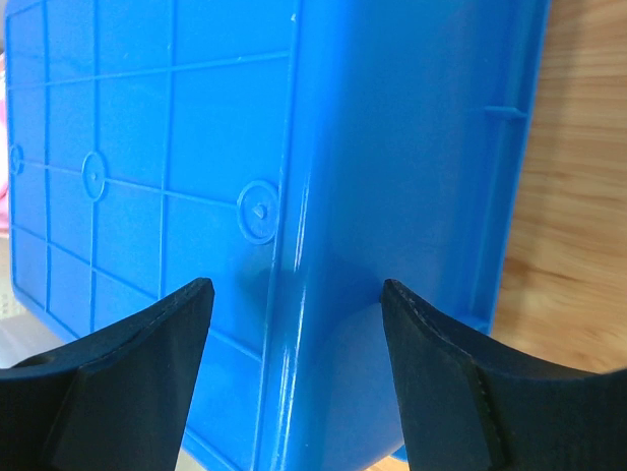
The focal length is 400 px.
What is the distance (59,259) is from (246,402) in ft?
0.637

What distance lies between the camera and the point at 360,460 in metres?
0.156

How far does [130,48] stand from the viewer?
0.191 metres

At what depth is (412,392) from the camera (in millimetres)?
106

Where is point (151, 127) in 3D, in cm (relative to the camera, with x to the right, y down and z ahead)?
(-7.5, -5.0, 18.4)

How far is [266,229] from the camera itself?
0.138 meters

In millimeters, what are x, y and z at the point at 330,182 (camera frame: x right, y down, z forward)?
(5, -16, 122)

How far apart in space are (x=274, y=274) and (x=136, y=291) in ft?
0.338

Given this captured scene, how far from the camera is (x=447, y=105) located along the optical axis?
0.496 feet

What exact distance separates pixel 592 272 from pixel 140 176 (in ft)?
0.727

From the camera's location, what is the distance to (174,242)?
0.177 metres

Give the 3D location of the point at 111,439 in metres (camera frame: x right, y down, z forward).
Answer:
(-0.039, 0.039, 0.075)

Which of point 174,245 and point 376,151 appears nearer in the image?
point 376,151

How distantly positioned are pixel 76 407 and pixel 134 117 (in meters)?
0.163

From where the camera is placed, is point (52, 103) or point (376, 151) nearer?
point (376, 151)

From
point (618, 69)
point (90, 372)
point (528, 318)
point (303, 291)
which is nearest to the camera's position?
point (90, 372)

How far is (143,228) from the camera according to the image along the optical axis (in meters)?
0.194

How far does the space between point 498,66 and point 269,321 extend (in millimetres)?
144

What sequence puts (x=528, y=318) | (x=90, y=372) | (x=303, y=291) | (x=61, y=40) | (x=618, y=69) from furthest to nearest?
(x=61, y=40)
(x=528, y=318)
(x=618, y=69)
(x=303, y=291)
(x=90, y=372)

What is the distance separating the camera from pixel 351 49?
11.8 cm

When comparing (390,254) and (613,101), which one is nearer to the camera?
(390,254)

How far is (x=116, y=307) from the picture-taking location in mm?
217

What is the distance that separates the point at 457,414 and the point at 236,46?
0.450 feet
